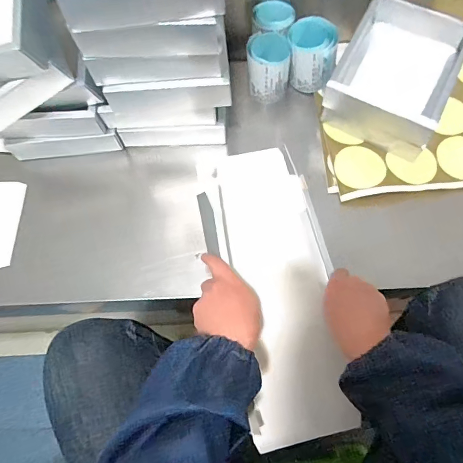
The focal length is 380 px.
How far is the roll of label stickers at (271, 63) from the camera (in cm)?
60.6
